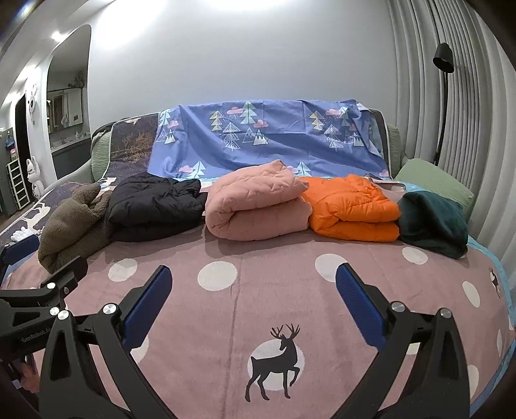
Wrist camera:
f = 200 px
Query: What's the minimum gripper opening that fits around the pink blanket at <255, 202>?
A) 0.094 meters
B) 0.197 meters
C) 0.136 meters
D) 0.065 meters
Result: B
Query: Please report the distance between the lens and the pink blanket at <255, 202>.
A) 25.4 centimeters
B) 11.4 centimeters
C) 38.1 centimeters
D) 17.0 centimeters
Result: C
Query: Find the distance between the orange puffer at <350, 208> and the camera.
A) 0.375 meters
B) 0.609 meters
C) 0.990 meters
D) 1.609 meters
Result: A
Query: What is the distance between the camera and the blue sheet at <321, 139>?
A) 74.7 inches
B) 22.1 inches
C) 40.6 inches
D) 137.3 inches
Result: C
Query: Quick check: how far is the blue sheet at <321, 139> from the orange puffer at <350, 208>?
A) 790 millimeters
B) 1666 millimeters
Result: A
